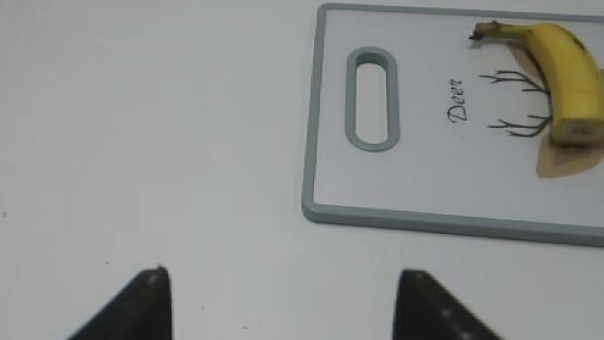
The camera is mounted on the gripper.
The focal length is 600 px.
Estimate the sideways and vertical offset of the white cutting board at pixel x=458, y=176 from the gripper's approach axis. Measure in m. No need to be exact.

It's 0.13 m right and 0.09 m down.

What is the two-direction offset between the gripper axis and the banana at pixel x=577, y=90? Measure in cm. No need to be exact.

Move 21 cm right and 3 cm down.

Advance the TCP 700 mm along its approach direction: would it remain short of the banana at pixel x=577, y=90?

Nope.

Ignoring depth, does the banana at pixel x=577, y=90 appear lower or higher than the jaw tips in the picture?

The banana at pixel x=577, y=90 is higher in the picture.

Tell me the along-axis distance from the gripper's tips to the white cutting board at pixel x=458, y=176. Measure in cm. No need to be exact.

Still 28 cm.

